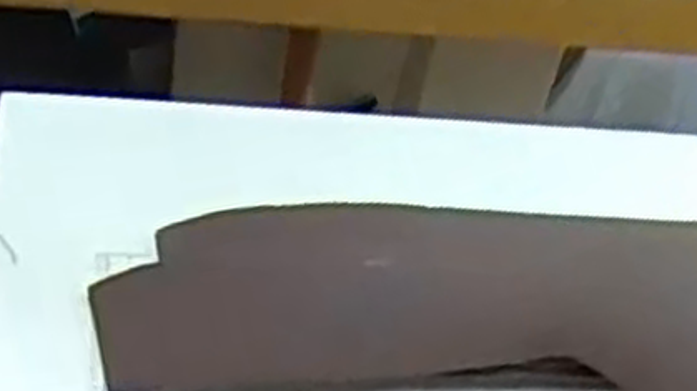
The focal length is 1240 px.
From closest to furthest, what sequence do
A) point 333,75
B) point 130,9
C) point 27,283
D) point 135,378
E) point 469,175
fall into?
point 135,378, point 27,283, point 469,175, point 130,9, point 333,75

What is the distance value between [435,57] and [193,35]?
0.16m

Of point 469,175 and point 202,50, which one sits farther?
point 202,50

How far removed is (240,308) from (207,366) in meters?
0.03

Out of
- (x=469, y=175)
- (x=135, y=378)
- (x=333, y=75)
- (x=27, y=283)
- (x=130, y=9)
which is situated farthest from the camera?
(x=333, y=75)

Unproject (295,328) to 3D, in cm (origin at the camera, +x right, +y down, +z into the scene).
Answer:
(-2.2, 5.4, 50.3)

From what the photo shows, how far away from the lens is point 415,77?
86.9cm

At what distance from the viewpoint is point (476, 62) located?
85.7 centimetres

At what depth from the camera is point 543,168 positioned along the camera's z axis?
678 mm

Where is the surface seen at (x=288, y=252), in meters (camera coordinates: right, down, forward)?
(-0.026, 0.024, 0.534)

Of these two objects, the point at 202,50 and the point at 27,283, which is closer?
the point at 27,283

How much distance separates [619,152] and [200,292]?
0.885 feet

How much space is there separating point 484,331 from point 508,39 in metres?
0.36

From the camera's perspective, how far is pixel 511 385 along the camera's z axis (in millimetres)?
513

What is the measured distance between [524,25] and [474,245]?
1.052 feet

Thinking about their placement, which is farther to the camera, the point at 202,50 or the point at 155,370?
the point at 202,50

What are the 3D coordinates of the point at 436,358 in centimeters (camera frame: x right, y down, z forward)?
(3.6, 6.7, 50.9)

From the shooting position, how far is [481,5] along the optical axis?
2.567ft

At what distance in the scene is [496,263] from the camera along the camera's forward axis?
525 millimetres

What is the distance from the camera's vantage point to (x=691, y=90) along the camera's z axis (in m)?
0.97

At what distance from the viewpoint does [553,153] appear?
67.4 cm

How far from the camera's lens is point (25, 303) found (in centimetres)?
58.0

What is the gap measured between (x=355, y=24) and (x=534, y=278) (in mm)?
314
